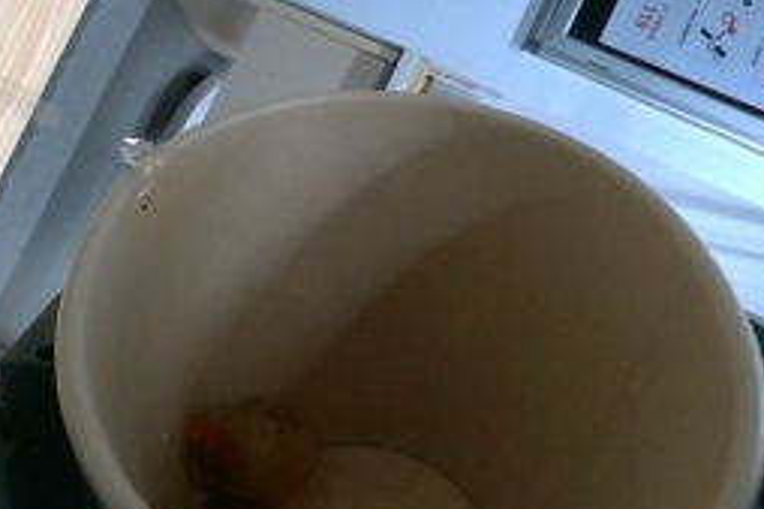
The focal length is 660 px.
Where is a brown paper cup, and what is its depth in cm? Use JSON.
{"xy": [401, 344], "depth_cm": 13.0}
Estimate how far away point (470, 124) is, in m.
0.094
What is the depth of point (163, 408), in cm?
9.4
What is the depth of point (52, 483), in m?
0.074
